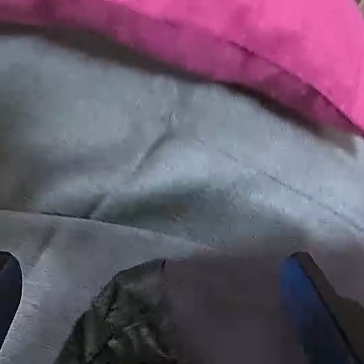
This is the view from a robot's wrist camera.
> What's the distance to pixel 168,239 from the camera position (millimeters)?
About 270 millimeters.
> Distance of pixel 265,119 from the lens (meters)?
About 0.315 meters.
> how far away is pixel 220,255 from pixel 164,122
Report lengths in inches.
About 4.1 inches.
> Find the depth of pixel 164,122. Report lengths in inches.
About 11.7 inches.
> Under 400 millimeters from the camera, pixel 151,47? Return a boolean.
True
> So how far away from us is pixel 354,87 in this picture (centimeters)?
About 25.3 centimeters.
